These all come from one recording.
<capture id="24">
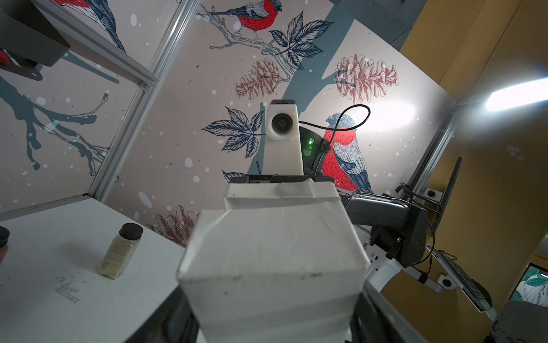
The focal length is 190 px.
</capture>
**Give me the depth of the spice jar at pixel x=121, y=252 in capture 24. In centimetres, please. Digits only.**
42

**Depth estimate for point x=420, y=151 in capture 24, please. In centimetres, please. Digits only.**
76

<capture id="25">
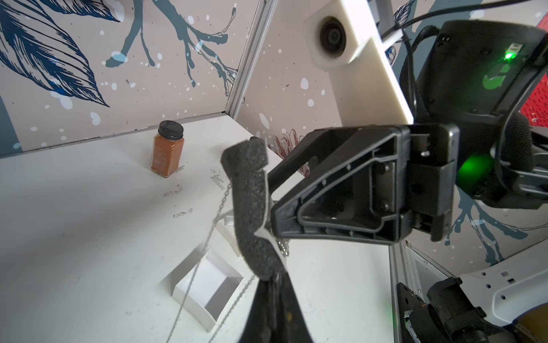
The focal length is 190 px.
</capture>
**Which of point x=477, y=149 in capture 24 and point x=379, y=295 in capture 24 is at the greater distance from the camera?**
point x=477, y=149 in capture 24

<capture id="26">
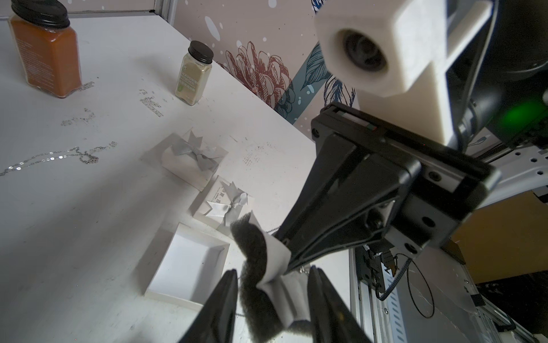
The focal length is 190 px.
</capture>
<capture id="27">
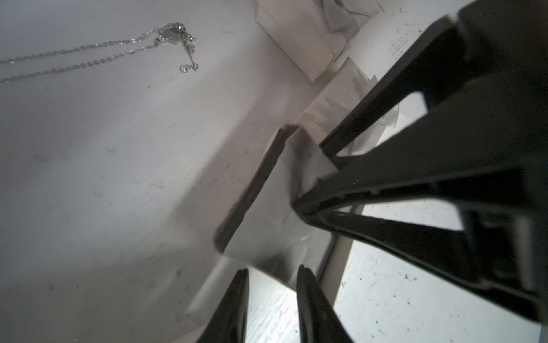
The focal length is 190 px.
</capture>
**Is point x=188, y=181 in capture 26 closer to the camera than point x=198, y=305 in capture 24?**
No

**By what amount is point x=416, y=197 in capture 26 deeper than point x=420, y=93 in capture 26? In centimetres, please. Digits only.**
3

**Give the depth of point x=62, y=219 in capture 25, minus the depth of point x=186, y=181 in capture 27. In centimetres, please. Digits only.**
16

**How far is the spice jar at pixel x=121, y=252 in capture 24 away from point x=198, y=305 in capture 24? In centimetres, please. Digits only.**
47

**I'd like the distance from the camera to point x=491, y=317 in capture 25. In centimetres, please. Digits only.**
30

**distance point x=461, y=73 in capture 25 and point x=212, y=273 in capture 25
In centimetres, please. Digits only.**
38

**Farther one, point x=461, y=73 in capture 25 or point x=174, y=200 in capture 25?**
point x=174, y=200 in capture 25

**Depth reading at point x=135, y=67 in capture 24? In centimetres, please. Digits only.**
53

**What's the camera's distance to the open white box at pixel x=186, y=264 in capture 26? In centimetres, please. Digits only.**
24

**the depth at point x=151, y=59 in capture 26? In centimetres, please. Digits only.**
42

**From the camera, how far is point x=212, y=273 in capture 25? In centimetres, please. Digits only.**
32

